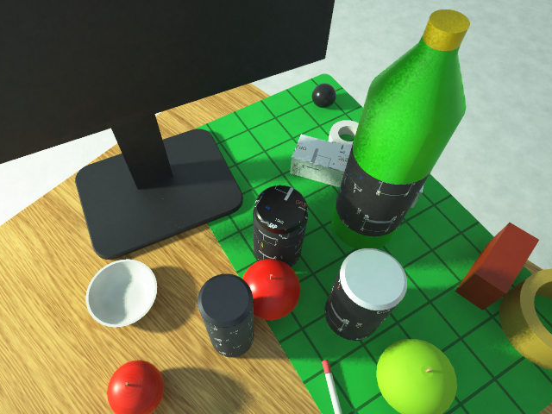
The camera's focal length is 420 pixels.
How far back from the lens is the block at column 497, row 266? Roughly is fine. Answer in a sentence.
The range from the camera to the block at column 497, row 266 is 50 cm.

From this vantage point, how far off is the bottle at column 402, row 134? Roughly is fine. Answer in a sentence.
Seen from the camera, the bottle at column 402, row 134 lies at a depth of 38 cm.

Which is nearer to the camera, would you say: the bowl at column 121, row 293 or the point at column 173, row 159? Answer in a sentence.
From the camera's viewpoint, the closer of the bowl at column 121, row 293 and the point at column 173, row 159 is the bowl at column 121, row 293.

